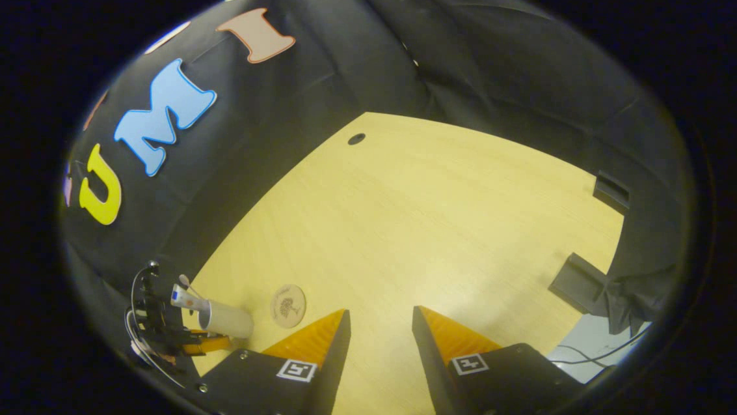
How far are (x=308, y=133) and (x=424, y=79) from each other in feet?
1.596

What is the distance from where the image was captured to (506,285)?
18.9 centimetres

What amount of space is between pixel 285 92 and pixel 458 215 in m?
0.641

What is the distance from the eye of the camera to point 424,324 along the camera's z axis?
0.112 metres

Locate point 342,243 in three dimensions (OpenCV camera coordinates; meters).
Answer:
(-0.045, 0.071, 0.355)

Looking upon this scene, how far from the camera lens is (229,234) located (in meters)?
0.648

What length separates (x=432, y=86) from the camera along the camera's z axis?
0.627m

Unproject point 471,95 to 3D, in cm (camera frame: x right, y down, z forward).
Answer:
(31.2, -40.2, 50.5)

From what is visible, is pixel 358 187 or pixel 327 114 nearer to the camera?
pixel 358 187

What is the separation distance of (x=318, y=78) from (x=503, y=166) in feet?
2.103

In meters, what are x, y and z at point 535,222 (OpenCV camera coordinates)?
(0.223, 0.018, 0.214)

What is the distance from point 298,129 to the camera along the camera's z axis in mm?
641

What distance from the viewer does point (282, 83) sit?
514 millimetres

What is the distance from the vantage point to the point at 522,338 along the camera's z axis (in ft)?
0.451

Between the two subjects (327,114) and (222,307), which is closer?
(222,307)

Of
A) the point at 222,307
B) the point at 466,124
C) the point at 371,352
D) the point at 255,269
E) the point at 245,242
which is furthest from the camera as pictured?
the point at 466,124

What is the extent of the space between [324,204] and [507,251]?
0.370m

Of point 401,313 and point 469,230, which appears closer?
point 401,313

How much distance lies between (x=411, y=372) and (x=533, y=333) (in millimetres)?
153

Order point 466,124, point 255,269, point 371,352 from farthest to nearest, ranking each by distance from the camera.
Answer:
point 466,124, point 255,269, point 371,352

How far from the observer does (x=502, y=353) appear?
57mm

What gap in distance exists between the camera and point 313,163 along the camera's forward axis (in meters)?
0.634

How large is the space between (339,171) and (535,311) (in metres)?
0.503
